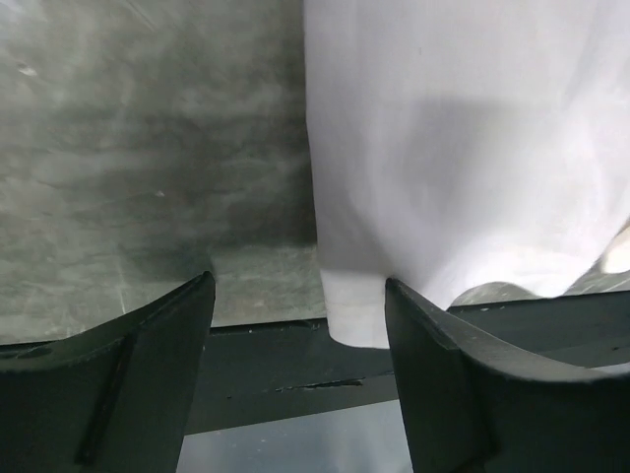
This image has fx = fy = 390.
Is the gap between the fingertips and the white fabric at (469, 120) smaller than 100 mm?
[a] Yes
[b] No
a

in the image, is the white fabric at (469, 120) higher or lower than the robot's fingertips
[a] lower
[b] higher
b

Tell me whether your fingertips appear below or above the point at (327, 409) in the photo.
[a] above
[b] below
a

